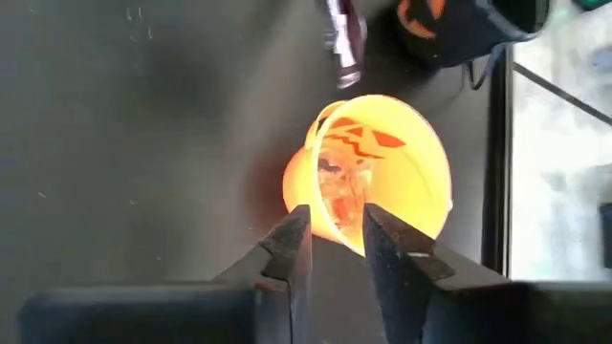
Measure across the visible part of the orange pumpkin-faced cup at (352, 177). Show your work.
True size ≈ 16.5 cm
Endpoints: (283, 194), (444, 156)
Apparent size = √((444 − 283)² + (194 − 156)²) = 165 px
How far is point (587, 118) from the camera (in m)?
2.415
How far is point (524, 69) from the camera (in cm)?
214.2
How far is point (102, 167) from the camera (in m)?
0.277
